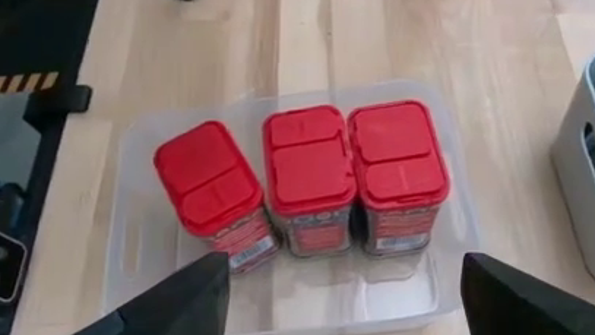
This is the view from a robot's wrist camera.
* **point-to-point distance the surface at 212,57–the surface at 97,119 (cm):** 11.3
* **measured distance the surface at 227,182 to the surface at 174,65 (cm):** 20.7
* **depth to the surface at 174,65 (cm):** 42.7
* **the surface at 212,57 distance from lens (cm):** 42.7
* **estimated 3D distance, the surface at 249,88 to the surface at 130,189 (cm):** 12.7
